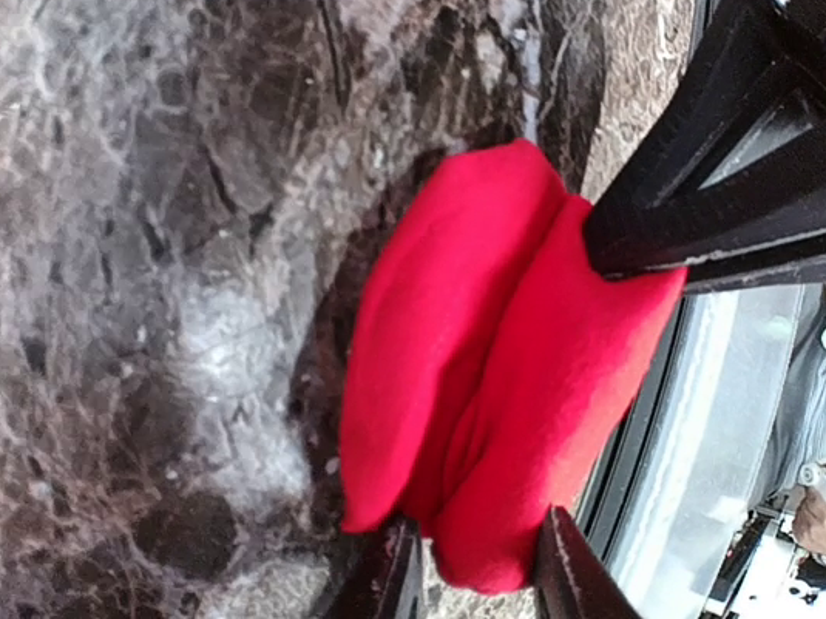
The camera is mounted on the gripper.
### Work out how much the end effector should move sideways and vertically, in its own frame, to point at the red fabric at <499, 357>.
You'd move 0.2in right and 1.1in up.

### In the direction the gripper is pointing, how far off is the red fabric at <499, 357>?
Close to 0.6in.

